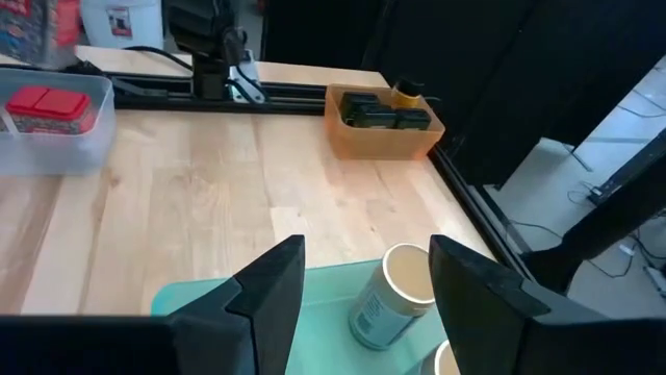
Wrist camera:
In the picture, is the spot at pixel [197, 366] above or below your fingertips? below
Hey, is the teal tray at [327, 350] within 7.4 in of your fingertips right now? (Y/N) N
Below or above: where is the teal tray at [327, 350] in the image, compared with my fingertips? below
